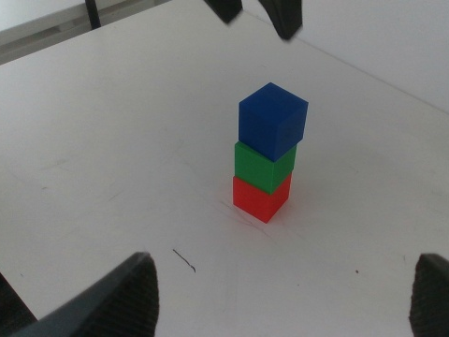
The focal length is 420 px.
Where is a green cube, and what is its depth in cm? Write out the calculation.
Location: (263, 172)
Edges: (235, 166), (291, 171)
Apparent size = √((291 - 235)² + (171 - 166)²) = 56 px
Actual size ≈ 6.4 cm
Distance from the camera = focal length × actual size / apparent size = 420 × 6.4 / 56 = 48.0 cm
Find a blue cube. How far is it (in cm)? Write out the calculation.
Location: (271, 109)
Edges: (255, 149), (286, 91)
Apparent size = √((286 - 255)² + (149 - 91)²) = 66 px
Actual size ≈ 6.8 cm
Distance from the camera = focal length × actual size / apparent size = 420 × 6.8 / 66 = 43.3 cm
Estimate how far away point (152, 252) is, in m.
0.481
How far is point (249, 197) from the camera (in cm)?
50.1
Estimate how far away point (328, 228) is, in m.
0.521
